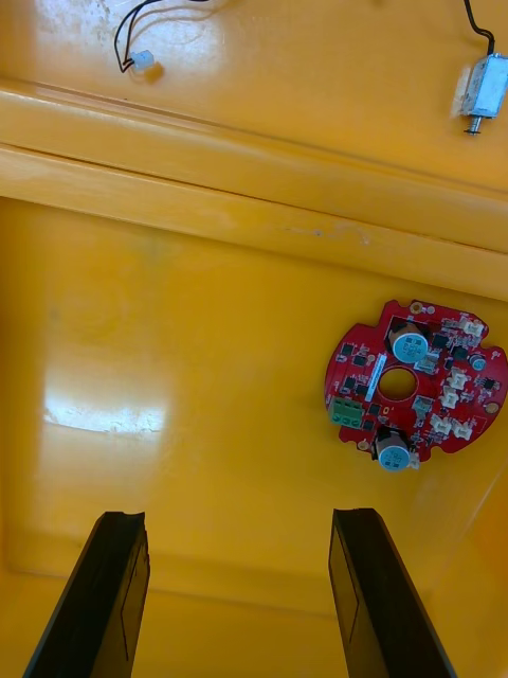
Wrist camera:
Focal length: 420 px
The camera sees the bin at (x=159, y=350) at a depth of 9 in.
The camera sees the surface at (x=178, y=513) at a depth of 10 in.
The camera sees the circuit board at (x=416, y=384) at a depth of 8 in.
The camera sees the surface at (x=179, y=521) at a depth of 11 in.
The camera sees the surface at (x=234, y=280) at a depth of 8 in.
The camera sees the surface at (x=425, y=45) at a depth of 6 in.
